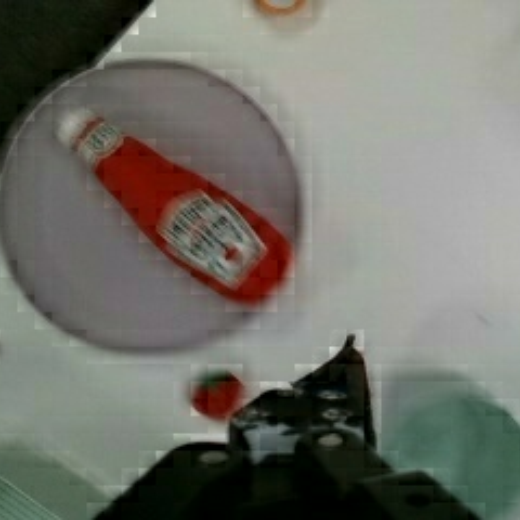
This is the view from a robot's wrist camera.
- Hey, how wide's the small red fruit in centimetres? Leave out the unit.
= 4.5
